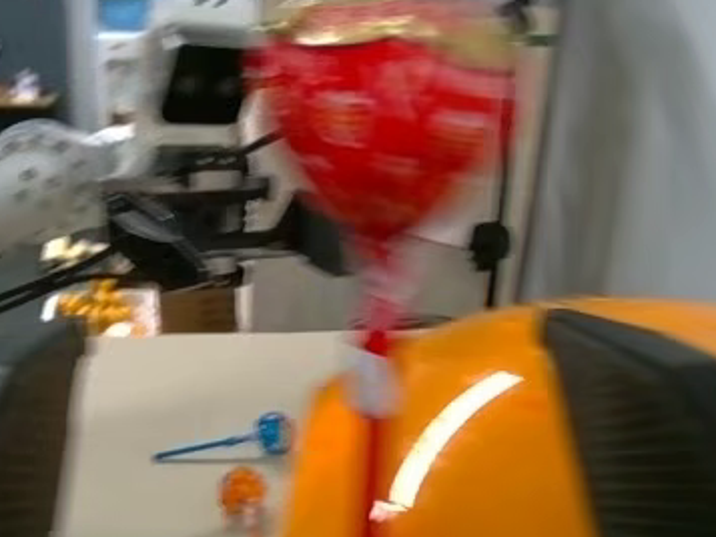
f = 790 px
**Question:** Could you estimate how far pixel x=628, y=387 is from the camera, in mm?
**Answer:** Somewhere near 84 mm.

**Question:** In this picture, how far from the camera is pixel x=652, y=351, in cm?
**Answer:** 8.6 cm, roughly.

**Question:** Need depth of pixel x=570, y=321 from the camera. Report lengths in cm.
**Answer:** It's 9.9 cm away.

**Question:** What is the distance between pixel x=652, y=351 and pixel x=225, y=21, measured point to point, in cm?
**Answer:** Best guess: 30.4 cm.

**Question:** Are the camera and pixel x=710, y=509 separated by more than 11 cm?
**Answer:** no

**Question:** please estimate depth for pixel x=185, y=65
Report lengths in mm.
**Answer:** The camera is 349 mm from pixel x=185, y=65.

